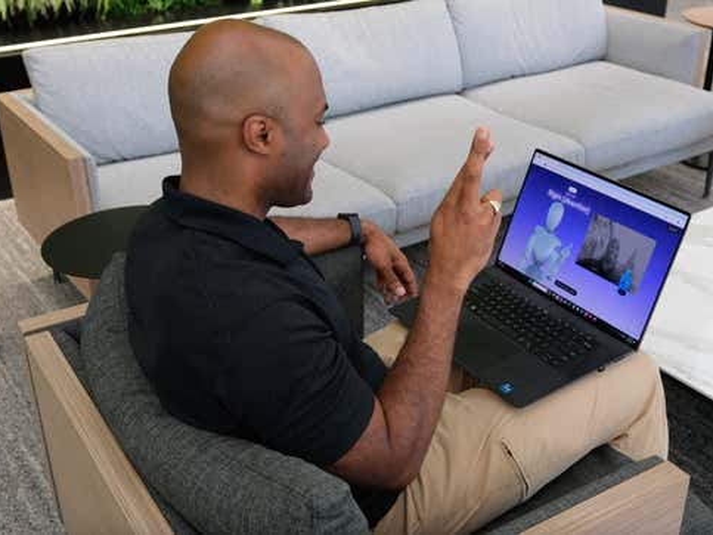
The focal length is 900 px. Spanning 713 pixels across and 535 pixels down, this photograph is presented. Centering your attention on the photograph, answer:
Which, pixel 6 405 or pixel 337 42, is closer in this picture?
pixel 6 405

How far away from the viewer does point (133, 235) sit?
1231mm

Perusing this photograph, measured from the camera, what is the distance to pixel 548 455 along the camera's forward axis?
1.39 metres

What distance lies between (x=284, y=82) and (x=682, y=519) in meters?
0.86

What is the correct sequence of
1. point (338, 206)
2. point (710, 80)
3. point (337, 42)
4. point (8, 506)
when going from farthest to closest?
point (710, 80) > point (337, 42) > point (338, 206) > point (8, 506)

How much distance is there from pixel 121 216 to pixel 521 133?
1400mm

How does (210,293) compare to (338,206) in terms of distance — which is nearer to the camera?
(210,293)

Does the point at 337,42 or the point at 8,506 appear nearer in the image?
the point at 8,506

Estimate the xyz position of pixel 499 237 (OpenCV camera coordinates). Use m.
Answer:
(0.51, -0.11, 3.18)

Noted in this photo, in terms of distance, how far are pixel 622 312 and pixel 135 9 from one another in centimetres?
290

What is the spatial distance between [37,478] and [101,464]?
1.04 meters

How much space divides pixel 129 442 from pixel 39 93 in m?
1.76

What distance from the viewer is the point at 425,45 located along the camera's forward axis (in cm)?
328

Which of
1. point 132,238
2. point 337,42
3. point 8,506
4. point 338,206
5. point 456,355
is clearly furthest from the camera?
point 337,42

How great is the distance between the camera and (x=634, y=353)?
158 cm

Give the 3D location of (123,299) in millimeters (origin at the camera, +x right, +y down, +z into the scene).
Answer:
(-344, 47, 1338)

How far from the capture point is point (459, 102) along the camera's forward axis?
3.28 m

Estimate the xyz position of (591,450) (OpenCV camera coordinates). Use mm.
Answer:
(389, 302, 1474)

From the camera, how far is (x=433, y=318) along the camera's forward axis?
1181 millimetres

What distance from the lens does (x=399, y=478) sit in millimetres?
1130

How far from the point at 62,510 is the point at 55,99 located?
1422 millimetres

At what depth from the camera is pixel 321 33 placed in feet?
10.1

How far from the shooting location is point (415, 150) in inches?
113
